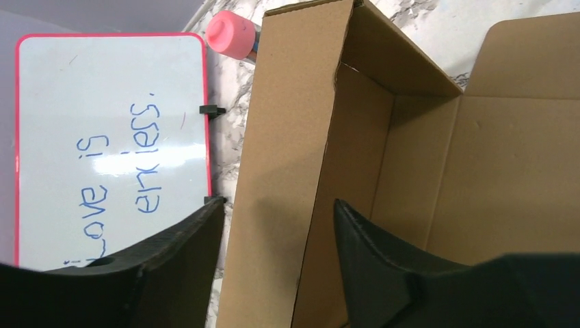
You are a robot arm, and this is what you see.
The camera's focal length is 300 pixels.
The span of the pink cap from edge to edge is 5 cm.
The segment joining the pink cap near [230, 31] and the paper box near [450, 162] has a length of 24 cm.
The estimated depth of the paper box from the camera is 26 cm.
